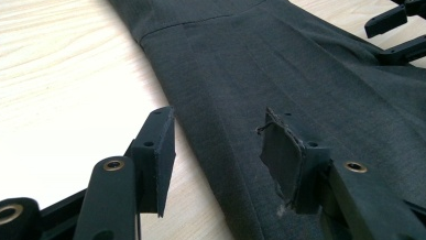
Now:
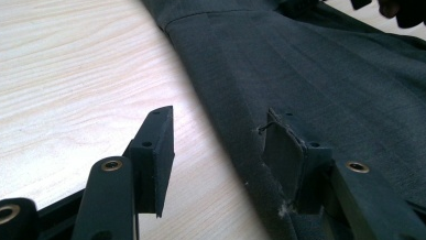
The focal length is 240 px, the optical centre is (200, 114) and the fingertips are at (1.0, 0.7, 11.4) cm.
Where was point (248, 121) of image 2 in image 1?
[225, 146]
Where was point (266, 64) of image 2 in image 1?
[247, 78]
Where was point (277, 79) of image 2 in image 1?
[258, 95]
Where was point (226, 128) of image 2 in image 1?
[203, 152]
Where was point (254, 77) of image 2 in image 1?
[234, 94]
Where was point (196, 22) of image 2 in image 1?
[171, 35]
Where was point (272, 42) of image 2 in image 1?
[254, 50]
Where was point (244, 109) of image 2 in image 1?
[221, 133]
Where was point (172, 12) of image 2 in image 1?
[146, 25]
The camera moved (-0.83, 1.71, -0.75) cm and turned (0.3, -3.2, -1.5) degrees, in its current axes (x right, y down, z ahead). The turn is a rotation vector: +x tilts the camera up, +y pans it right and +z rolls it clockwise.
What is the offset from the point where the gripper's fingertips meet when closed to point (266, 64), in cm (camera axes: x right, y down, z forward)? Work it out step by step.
Same point in image 1: (247, 78)
Lens distortion: small
Corrected for the turn = (247, 78) rotated by (-0.3, 3.2, 1.5) degrees = (262, 80)
Parallax in y = 80 - 64 = 16 px
Pixels from centre = 80 - 114 = -34 px
Depth = (focal length × move down - pixels from centre × move ahead) / parallax = (240 × 1.71 - (-34) × (-0.75)) / 16 = (410.4 - 25.5) / 16 = 384.9 / 16 = 24.1 cm
Right of the camera = (x - centre x) × depth / focal length = (266 - 200) × 24.1 / 240 = 6.6 cm
Down from the camera = (y - centre y) × depth / focal length = (64 - 114) × 24.1 / 240 = -5.0 cm
From the fingertips = (right, down, depth) - fingertips = (6.6, -5.0, 24.1) - (1.0, 0.7, 11.4) = (5.6, -5.7, 12.7) cm
Is that point where the fingertips would close? no
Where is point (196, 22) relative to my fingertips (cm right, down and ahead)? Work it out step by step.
Same point in image 1: (171, 35)
Lens distortion: small
Corrected for the turn = (171, 35) rotated by (-0.3, 3.2, 1.5) degrees = (187, 36)
Parallax in y = 36 - 22 = 14 px
Pixels from centre = 36 - 114 = -78 px
Depth = (focal length × move down - pixels from centre × move ahead) / parallax = (240 × 1.71 - (-78) × (-0.75)) / 14 = (410.4 - 58.5) / 14 = 351.9 / 14 = 25.1 cm
Right of the camera = (x - centre x) × depth / focal length = (196 - 200) × 25.1 / 240 = -0.4 cm
Down from the camera = (y - centre y) × depth / focal length = (22 - 114) × 25.1 / 240 = -9.6 cm
From the fingertips = (right, down, depth) - fingertips = (-0.4, -9.6, 25.1) - (1.0, 0.7, 11.4) = (-1.4, -10.3, 13.7) cm
Is that point where the fingertips would close? no
